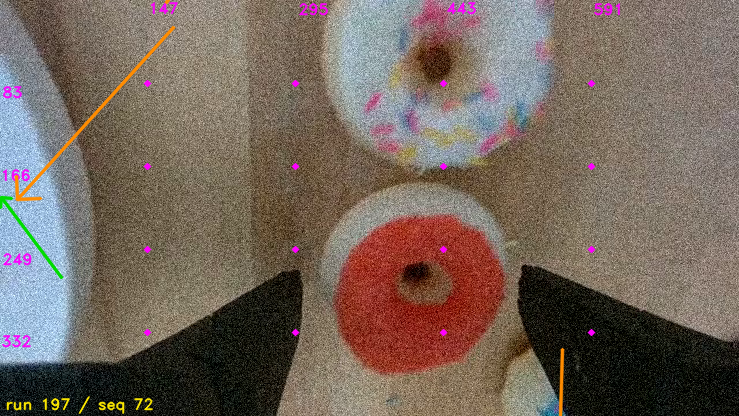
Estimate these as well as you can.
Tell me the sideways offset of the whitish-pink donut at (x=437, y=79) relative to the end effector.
right by 0.5 cm
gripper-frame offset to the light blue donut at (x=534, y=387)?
right by 4.2 cm; down by 3.9 cm; back by 0.3 cm
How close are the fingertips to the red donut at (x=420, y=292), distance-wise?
about 1.2 cm
